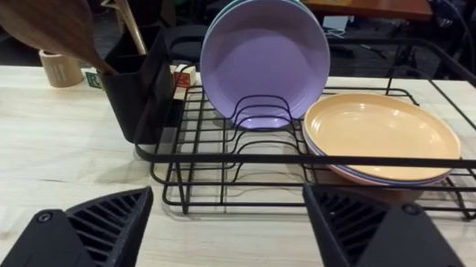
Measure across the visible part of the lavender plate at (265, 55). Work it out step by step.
Real span ≈ 17.5 cm
Edges: (201, 63), (329, 63)
Span in pixels = 329 − 201 = 128 px
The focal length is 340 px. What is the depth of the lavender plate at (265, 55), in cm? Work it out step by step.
Distance from the camera = focal length × real span ÷ span in pixels = 340 × 17.5 ÷ 128 = 46.5 cm
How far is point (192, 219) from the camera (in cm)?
36.9
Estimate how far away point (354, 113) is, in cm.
46.3
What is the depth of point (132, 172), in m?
0.429
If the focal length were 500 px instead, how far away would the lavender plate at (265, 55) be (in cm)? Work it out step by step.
Distance from the camera = focal length × real span ÷ span in pixels = 500 × 17.5 ÷ 128 = 68.4 cm
